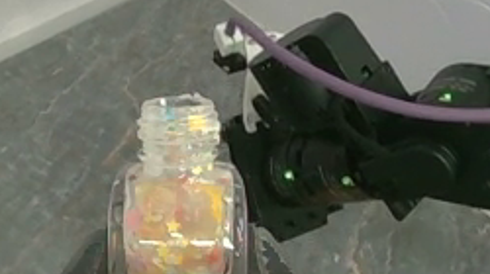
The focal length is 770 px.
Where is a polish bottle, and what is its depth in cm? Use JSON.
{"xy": [175, 210], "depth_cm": 11.3}
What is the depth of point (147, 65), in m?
0.85
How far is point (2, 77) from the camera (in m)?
0.79
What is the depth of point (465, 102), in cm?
42.5
